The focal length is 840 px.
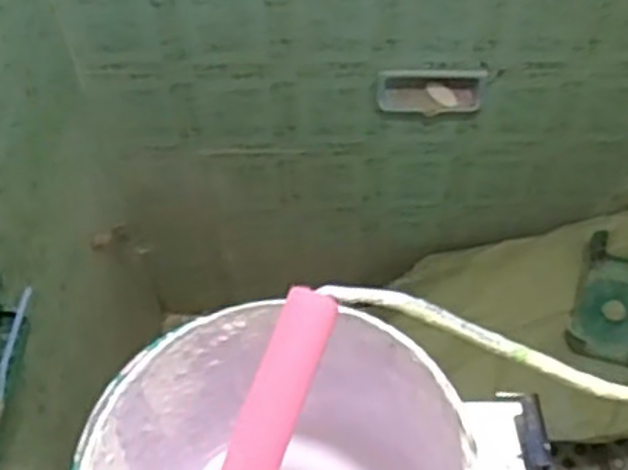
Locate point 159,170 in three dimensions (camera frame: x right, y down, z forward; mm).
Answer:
(-361, -151, 2028)

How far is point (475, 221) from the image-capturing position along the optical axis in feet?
7.617

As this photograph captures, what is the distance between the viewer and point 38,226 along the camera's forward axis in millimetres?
1568

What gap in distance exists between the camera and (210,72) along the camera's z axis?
5.816 feet

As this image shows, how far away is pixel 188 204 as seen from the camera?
2.106m

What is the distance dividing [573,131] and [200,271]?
1.032m

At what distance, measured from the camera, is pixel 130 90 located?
184.7cm

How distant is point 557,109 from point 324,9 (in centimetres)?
64.3

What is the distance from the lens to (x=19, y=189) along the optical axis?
1465mm

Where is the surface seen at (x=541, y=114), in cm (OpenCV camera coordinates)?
(53.9, -28.6, 193.9)

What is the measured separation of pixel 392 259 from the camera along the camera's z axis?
2601 millimetres

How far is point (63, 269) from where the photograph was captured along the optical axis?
1682mm

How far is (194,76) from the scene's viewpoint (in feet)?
5.899

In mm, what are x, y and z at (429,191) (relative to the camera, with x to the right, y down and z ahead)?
(308, -116, 2202)

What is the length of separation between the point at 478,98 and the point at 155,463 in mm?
1547

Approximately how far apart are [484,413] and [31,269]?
1173mm
